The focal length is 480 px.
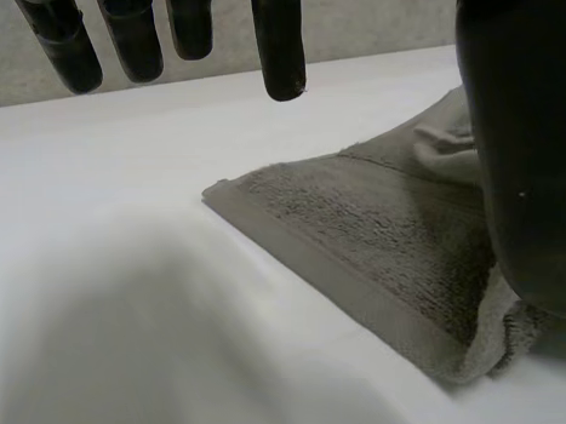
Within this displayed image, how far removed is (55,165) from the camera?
0.39 metres

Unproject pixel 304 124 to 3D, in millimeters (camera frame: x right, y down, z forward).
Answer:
(22, -90, 488)

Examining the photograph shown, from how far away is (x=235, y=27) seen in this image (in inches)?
26.12

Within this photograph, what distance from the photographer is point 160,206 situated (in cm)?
33.1

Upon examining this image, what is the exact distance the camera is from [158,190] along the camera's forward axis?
351 millimetres

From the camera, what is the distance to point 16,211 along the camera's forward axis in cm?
32.2

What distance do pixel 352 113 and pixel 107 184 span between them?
0.28 metres

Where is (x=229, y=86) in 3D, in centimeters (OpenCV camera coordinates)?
(-7.0, -16.5, 62.2)

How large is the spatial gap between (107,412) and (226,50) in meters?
0.57

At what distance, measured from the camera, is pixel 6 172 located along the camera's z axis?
37.9cm

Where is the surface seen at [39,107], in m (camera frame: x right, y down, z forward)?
(-0.290, -0.125, 0.562)

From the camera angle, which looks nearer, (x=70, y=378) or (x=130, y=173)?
(x=70, y=378)

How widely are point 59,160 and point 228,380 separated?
28.0 cm

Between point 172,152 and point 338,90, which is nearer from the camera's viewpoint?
point 172,152

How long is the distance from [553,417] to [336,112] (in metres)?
0.39

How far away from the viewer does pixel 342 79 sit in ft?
2.13

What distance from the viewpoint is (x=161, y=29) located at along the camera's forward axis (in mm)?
618

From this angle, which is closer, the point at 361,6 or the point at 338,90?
the point at 338,90

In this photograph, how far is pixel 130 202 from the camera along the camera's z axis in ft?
1.10

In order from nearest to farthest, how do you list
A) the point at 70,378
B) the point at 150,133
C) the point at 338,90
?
the point at 70,378, the point at 150,133, the point at 338,90

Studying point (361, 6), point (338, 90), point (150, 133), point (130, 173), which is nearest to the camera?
point (130, 173)

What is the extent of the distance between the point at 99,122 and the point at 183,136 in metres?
0.11

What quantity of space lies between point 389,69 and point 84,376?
607 mm
